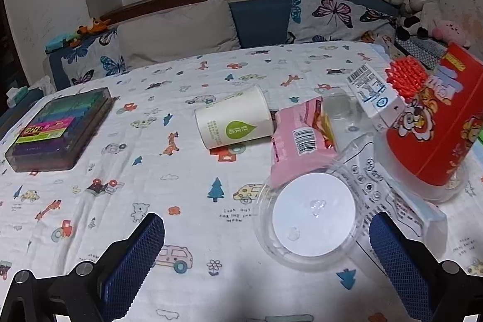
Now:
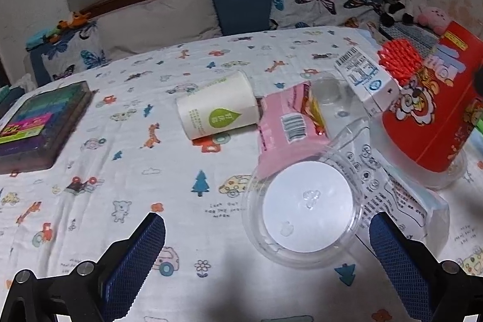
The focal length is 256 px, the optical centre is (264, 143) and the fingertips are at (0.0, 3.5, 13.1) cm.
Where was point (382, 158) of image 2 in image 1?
[385, 172]
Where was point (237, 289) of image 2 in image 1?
[244, 287]
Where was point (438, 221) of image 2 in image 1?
[435, 232]
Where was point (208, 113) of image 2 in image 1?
[225, 125]
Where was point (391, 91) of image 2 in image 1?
[397, 108]
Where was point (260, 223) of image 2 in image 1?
[269, 228]
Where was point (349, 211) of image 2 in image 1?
[352, 220]
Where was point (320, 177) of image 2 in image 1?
[326, 188]
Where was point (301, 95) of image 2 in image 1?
[313, 110]
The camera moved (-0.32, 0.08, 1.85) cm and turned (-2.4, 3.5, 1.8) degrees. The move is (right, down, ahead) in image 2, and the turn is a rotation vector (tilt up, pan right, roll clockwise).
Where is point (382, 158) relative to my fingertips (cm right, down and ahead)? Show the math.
Match in image 1: (385, 172)
Lens distortion: large, but it mostly cancels out here
Without the rotation = (385, 172) rotated by (2.4, -3.5, -1.8) degrees = (367, 157)
Disparity in x = 367 - 382 = -15 px
Pixels from centre = 367 - 264 = 103 px
Depth = (focal length × move right - pixels from centre × move ahead) / disparity = (256 × (-0.32) - 103 × 1.85) / (-15) = (-81.92 - 190.55) / (-15) = -272.47 / (-15) = 18.2 cm
Right of the camera ≈ 9.1 cm
Down from the camera ≈ 1.2 cm
From the fingertips = (right, down, depth) - fingertips = (9.1, 1.2, 18.2) - (0.0, 3.5, 13.1) = (9.1, -2.3, 5.1) cm
Is that point where the fingertips would close? no
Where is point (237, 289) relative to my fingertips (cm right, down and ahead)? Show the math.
Match in image 1: (244, 287)
Lens distortion: large, but it mostly cancels out here
Without the rotation = (244, 287) rotated by (2.4, -3.5, -1.8) degrees = (233, 275)
Disparity in y = 275 - 289 = -14 px
Pixels from centre = 275 - 143 = 132 px
Depth = (focal length × move down - pixels from centre × move ahead) / disparity = (256 × 0.08 - 132 × 1.85) / (-14) = (20.48 - 244.2) / (-14) = -223.72 / (-14) = 16.0 cm
Right of the camera ≈ -2.0 cm
Down from the camera ≈ 10.3 cm
From the fingertips = (right, down, depth) - fingertips = (-2.0, 10.3, 16.0) - (0.0, 3.5, 13.1) = (-2.0, 6.8, 2.9) cm
Is that point where the fingertips would close? no
